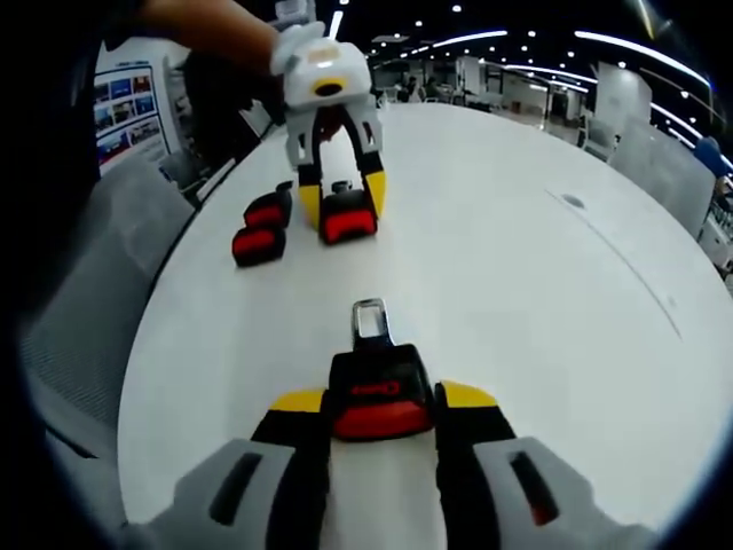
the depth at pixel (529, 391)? From the lens, pixel (529, 391) is about 11.0 centimeters away.
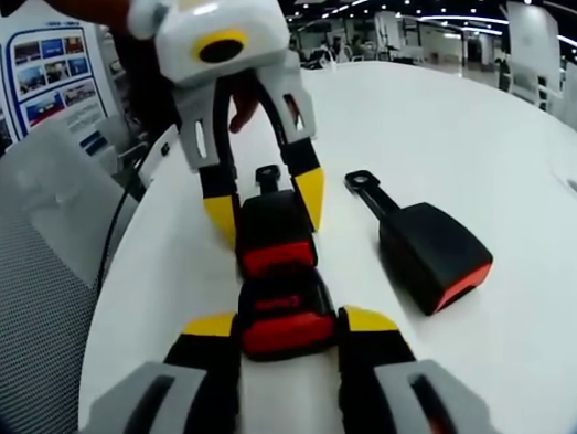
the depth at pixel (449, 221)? From the lens, pixel (449, 221) is about 12.4 centimeters away.
